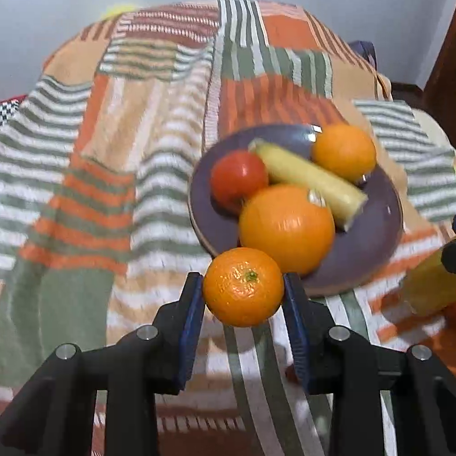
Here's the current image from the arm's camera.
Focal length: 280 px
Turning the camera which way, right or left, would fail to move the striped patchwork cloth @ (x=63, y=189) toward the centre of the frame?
Right

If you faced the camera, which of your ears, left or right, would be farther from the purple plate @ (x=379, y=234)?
Right

